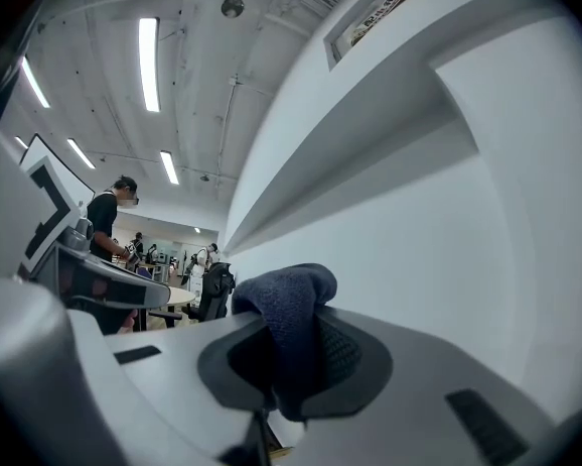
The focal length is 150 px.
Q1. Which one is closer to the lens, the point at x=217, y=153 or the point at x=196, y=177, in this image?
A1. The point at x=217, y=153.

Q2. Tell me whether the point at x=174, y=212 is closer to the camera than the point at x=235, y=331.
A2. No.

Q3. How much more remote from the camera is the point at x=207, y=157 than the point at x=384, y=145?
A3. Around 2.35 metres.

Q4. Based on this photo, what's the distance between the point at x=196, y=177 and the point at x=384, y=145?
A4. Around 4.04 metres.

